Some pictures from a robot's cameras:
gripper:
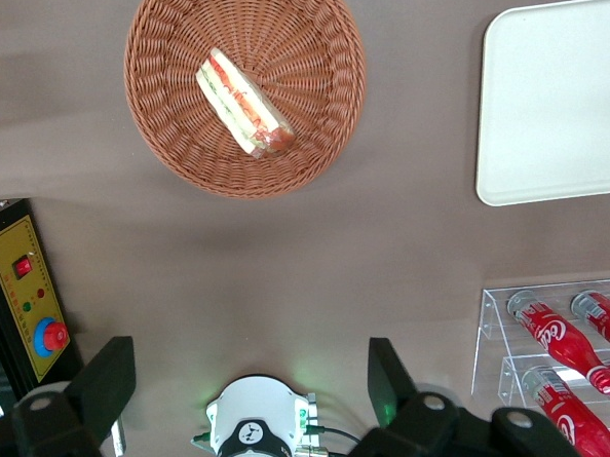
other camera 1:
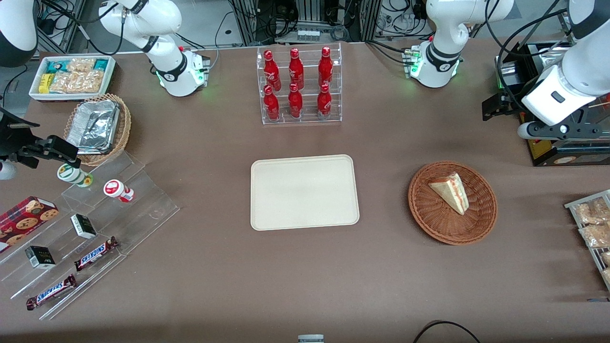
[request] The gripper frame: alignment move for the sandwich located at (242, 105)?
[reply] left by 33 millimetres / up by 128 millimetres
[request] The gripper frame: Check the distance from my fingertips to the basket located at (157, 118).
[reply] 426 millimetres
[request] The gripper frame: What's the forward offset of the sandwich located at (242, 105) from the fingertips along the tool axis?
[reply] 314 millimetres
